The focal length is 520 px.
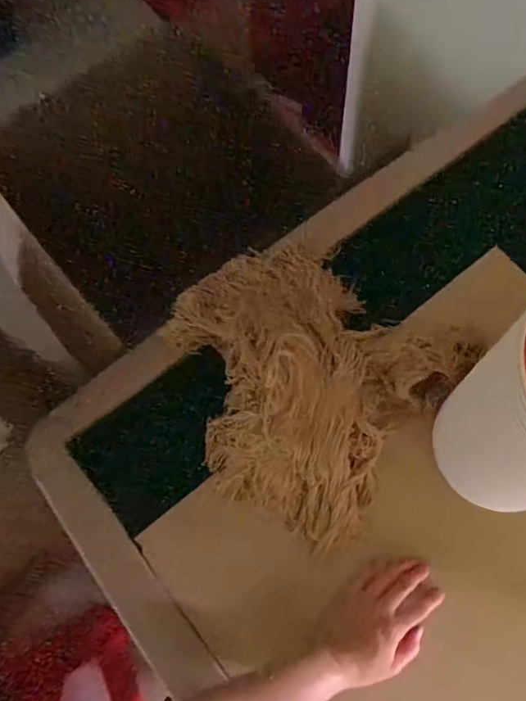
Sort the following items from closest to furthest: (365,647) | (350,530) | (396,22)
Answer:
(365,647), (350,530), (396,22)

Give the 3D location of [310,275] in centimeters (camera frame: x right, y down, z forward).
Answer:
(6.4, -9.5, 67.8)

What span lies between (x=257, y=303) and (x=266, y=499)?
0.769ft

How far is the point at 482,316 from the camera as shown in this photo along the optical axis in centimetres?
62.4

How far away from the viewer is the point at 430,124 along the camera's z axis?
117.1 cm

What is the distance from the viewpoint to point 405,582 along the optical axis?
539mm

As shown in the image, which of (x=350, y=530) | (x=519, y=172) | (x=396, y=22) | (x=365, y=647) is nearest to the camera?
(x=365, y=647)

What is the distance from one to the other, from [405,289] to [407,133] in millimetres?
660

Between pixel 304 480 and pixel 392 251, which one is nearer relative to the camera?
pixel 304 480

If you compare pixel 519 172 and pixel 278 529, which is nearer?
pixel 278 529

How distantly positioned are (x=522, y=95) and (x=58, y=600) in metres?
0.906

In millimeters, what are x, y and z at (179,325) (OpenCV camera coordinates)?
(-98, -28, 640)

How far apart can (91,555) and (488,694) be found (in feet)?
1.553

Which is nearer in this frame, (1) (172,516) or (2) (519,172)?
(1) (172,516)

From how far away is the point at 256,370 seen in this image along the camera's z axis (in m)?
0.575

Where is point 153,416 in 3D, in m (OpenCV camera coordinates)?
(-0.132, 0.082, 0.653)

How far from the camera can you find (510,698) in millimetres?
554

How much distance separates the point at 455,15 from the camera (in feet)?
3.505

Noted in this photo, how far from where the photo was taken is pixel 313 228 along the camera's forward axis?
71.1 centimetres

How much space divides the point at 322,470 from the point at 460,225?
0.379 meters

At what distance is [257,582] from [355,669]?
13.6cm

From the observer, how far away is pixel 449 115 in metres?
1.158

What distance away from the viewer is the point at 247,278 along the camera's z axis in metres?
0.677
